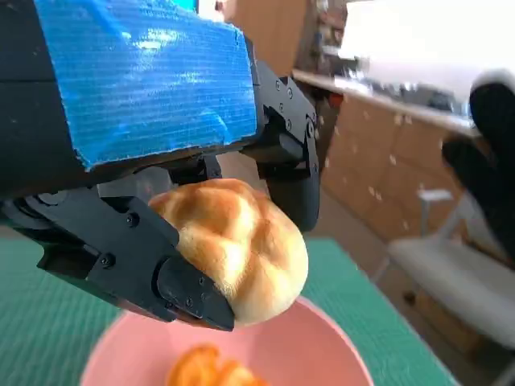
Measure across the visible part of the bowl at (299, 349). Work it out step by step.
Actual span ≈ 18.9 cm
Opposite edges: (99, 341), (350, 341)
Span in the image = 350 − 99 = 251 px
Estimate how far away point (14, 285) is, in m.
0.364
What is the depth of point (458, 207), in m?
1.233
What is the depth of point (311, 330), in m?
0.284
